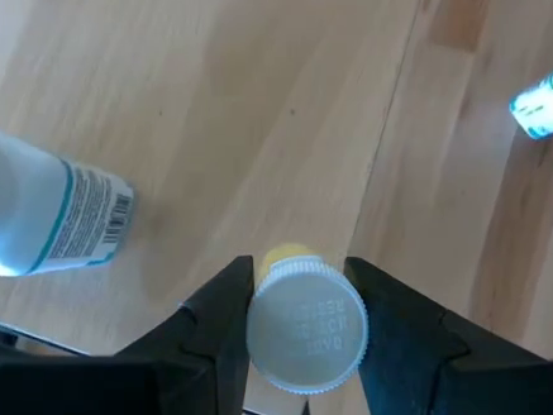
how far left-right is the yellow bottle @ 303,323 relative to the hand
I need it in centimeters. 0.3 cm to the left
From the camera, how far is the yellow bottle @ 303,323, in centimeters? about 8.0 cm
